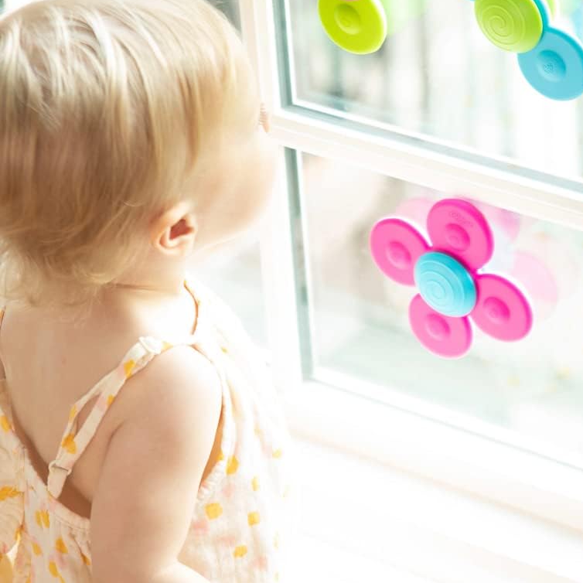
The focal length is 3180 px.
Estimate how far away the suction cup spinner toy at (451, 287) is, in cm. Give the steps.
Opposite edges: (440, 199), (513, 342)
Physical span ~ 9.1 cm
Apparent span = sqrt((513 - 440)**2 + (342 - 199)**2) = 161 px
Depth = focal length * physical span / apparent span = 3180 * 9.1 / 161 = 179.7 cm
